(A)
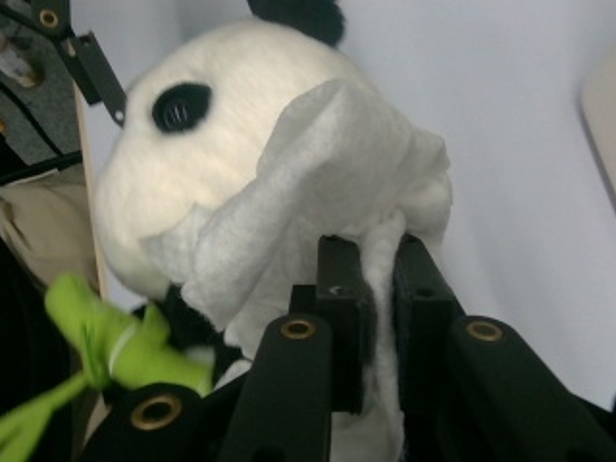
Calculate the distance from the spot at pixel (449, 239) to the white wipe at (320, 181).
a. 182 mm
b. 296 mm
a.
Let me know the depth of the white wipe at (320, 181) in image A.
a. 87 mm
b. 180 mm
a.
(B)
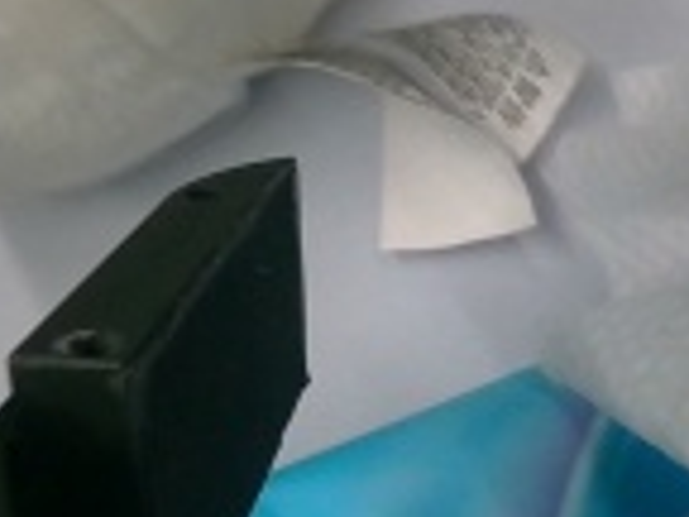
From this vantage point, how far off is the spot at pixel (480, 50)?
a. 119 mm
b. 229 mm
b.
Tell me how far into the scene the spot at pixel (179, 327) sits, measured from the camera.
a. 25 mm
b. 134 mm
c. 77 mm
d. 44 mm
c.
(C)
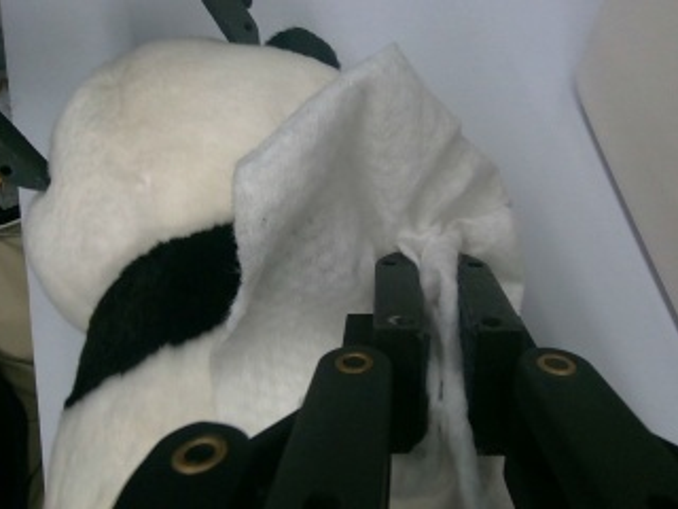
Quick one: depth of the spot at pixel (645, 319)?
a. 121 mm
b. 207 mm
b.
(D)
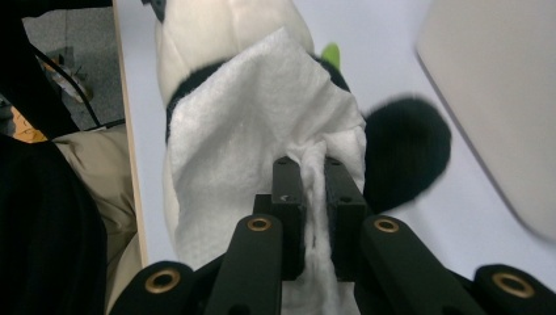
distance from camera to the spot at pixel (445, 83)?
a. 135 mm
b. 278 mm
b.
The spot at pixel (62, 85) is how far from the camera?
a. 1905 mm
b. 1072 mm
b.
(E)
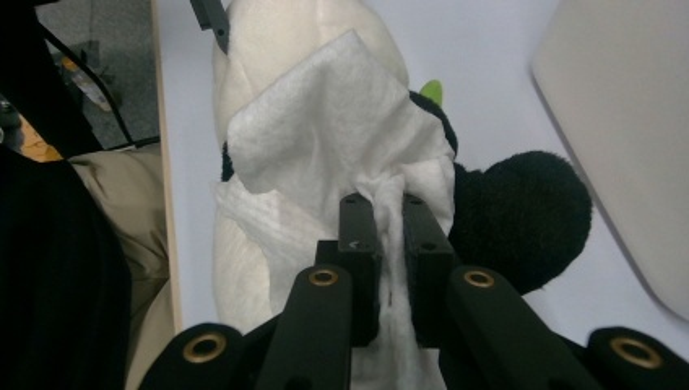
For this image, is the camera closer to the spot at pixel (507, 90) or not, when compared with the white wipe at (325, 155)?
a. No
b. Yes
a.
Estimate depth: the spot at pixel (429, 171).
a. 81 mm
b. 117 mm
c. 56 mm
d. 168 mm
b.
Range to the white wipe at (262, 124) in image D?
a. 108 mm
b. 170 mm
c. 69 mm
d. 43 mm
a.
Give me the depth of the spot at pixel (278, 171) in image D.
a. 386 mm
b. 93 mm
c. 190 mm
b.
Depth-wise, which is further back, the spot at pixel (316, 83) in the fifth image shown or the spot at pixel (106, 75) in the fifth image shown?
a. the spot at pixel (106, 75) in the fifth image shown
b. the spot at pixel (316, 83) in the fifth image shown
a.
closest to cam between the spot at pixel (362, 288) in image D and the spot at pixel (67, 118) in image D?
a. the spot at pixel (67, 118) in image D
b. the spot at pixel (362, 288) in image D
b.
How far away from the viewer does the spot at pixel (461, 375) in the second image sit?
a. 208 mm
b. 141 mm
a.
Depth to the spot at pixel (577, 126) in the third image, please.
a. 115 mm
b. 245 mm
b.
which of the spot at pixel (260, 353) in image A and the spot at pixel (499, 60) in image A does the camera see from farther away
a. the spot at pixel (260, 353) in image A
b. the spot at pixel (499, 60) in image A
b.
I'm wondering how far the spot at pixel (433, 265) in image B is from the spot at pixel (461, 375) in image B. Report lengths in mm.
24 mm.
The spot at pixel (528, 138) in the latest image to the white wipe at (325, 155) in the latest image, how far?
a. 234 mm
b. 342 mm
a.
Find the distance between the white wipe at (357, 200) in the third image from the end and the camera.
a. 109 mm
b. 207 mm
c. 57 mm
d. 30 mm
a.
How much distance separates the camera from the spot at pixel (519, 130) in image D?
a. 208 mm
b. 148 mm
a.
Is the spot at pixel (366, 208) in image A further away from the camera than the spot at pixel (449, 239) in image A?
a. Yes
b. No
b.
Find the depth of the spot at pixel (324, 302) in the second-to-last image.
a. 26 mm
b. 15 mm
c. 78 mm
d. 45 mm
c.
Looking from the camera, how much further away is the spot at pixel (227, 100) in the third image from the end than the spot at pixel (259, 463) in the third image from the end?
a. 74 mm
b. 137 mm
a.
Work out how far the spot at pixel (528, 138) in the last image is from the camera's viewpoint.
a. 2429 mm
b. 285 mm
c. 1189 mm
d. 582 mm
b.
